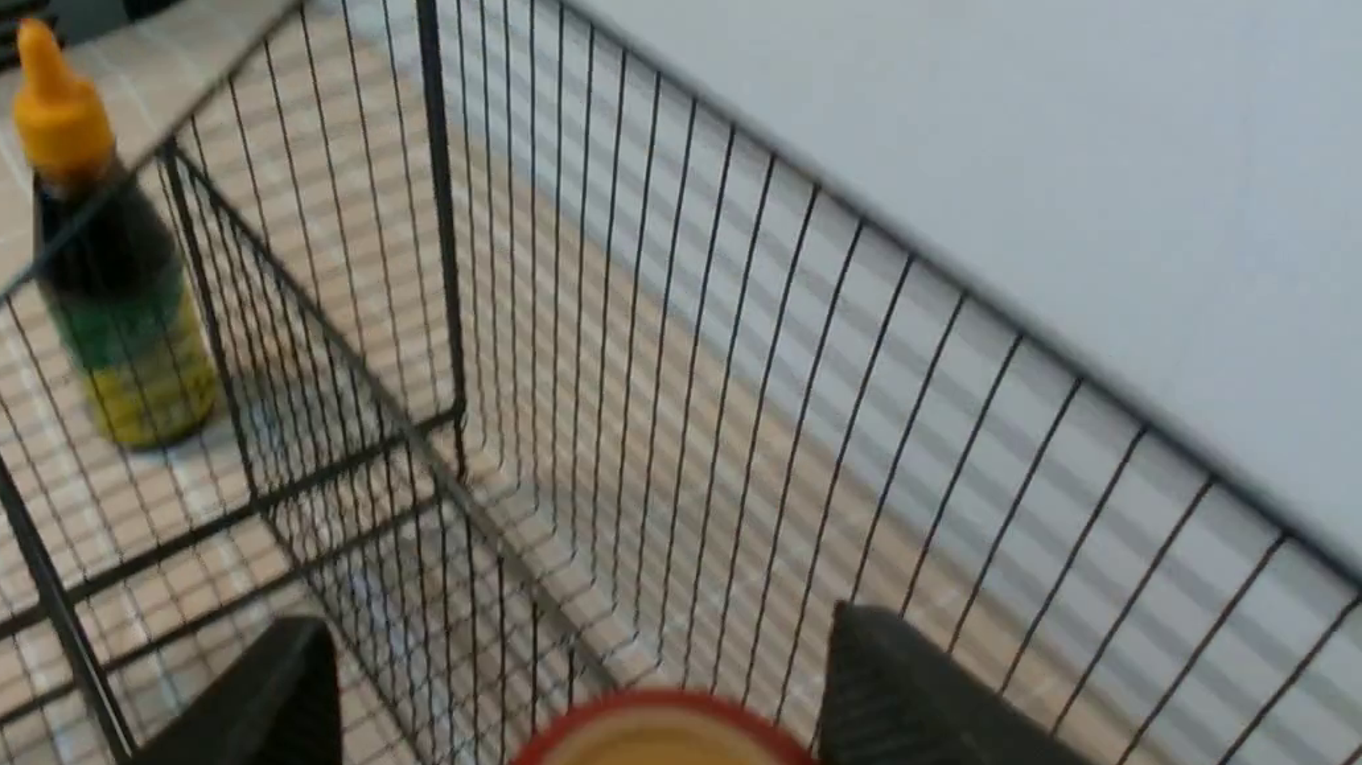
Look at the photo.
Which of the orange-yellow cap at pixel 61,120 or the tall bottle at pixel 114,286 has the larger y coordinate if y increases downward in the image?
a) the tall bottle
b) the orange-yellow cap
a) the tall bottle
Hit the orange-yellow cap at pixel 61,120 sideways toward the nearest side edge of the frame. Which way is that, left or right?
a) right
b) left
b) left
